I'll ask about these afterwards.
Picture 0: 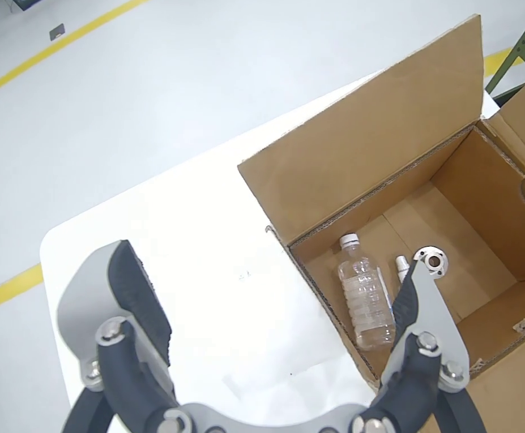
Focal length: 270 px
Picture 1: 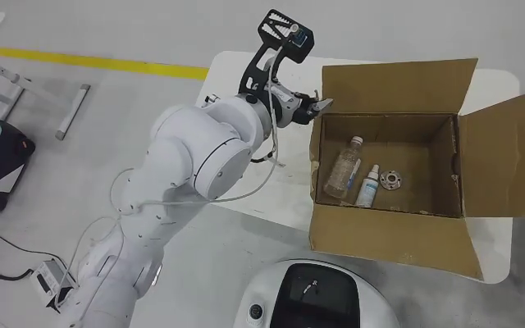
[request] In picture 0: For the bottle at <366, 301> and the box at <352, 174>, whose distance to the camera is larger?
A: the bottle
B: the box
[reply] A: the bottle
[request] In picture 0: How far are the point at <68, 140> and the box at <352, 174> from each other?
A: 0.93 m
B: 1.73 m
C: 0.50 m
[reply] B: 1.73 m
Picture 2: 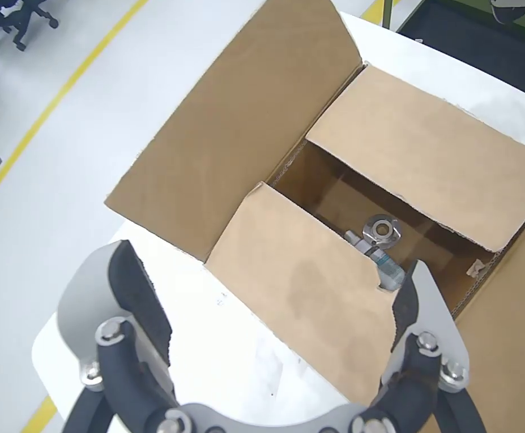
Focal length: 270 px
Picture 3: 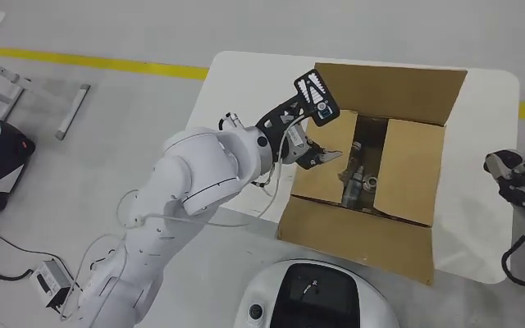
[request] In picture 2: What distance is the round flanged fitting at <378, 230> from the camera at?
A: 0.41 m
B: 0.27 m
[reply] A: 0.41 m
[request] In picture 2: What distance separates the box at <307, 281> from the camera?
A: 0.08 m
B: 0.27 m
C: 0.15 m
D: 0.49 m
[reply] B: 0.27 m
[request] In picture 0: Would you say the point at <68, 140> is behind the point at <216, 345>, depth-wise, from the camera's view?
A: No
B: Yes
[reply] B: Yes
